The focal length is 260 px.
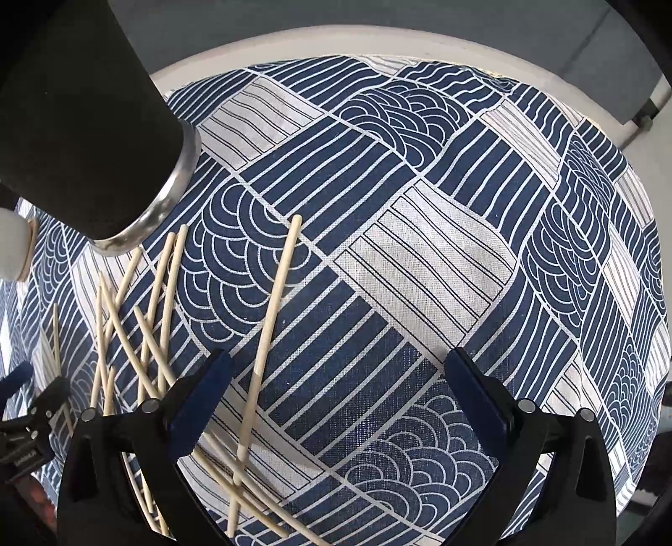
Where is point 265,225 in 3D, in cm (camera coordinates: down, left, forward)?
(-2.9, 3.7, 13.4)

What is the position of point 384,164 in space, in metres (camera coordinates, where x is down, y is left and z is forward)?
(-0.068, -0.030, 0.141)

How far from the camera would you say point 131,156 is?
0.303ft

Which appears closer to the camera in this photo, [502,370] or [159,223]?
[502,370]

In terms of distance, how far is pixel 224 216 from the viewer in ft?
0.448

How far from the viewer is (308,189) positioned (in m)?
0.139

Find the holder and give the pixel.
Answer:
(91, 139)

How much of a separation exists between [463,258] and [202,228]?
0.485 feet

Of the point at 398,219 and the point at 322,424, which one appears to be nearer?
the point at 322,424

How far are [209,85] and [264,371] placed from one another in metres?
0.251

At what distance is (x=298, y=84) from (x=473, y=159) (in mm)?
147

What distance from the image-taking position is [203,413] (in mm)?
77

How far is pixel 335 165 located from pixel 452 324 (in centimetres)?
11.0

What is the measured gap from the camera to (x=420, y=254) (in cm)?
12.7

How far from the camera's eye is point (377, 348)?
11.7 cm

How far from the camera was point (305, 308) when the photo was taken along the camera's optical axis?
0.404ft

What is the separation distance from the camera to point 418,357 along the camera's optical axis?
11.6cm
